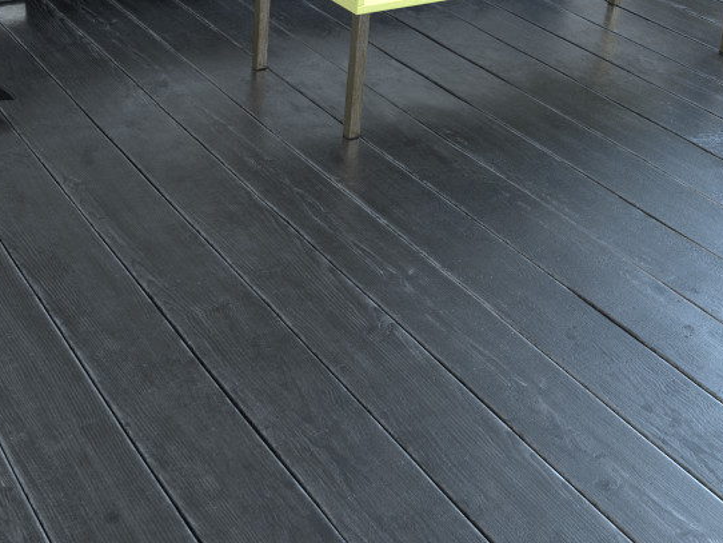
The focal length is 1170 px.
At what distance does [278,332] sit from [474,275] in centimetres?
42

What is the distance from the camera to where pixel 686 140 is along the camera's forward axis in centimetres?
280

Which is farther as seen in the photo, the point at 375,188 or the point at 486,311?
the point at 375,188

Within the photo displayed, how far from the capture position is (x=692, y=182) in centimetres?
263

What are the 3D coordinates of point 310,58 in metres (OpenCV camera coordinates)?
(-0.13, -0.55, 3.03)

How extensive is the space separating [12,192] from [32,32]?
866mm

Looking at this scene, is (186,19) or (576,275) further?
(186,19)

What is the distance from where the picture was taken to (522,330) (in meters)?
2.09

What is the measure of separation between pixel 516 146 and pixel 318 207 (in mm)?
560

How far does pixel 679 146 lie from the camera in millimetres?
2769

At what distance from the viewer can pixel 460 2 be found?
3.49 meters

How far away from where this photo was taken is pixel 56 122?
260cm

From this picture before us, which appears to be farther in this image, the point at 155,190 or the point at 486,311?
the point at 155,190

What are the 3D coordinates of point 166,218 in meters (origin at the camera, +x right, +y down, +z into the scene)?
(-0.38, -0.10, 2.29)

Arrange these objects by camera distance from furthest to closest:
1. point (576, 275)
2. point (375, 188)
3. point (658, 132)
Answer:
point (658, 132) → point (375, 188) → point (576, 275)

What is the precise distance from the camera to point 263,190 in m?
2.42

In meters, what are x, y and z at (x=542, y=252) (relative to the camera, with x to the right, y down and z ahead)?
(0.34, -0.04, 2.31)

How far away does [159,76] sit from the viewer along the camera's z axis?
9.36 ft

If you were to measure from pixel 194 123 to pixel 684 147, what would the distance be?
44.5 inches

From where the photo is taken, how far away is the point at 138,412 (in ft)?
5.96

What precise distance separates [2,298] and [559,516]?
976 mm

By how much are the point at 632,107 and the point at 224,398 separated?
1.51 m

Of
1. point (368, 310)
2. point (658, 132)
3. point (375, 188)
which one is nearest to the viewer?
point (368, 310)
